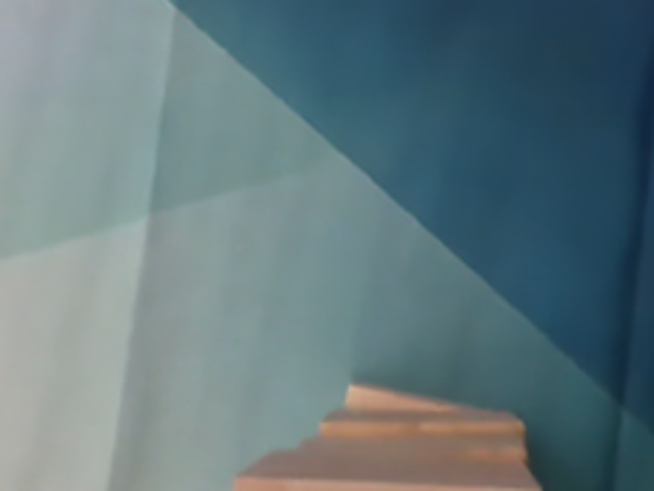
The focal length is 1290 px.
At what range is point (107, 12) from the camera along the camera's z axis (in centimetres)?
55.4

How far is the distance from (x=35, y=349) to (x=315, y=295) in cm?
11.8

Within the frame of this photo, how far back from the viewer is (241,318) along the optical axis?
54.2 cm

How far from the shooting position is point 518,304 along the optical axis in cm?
53.8

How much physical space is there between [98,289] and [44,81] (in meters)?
0.091

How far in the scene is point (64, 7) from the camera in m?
0.555

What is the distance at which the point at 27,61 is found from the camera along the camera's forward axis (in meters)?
0.554

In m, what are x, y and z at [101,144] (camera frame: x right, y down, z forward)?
(-0.095, -0.043, 0.550)

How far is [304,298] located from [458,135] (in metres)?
0.095

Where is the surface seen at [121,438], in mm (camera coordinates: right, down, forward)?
(-85, 80, 540)

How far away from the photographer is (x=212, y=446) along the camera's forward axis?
539 millimetres

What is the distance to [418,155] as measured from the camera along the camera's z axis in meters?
0.545

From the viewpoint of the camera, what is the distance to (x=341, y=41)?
55.0 cm

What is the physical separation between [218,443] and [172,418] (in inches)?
0.86

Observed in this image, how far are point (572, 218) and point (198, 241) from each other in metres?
0.158

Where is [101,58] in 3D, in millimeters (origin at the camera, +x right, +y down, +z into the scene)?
(-95, -79, 553)

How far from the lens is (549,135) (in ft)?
1.781

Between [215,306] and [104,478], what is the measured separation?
0.084m
